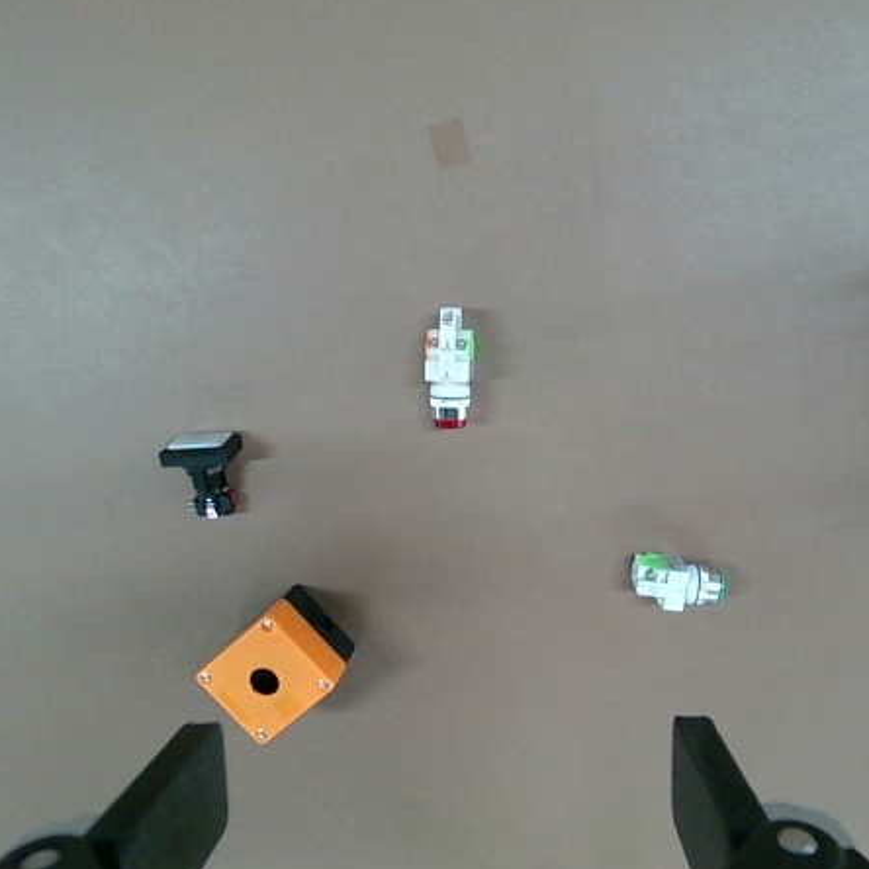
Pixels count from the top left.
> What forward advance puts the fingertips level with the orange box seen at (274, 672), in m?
Approx. 0.37m.
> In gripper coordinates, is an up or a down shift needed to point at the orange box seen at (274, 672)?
Move the gripper down.
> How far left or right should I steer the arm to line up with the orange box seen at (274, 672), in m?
It comes to 0.15m left.
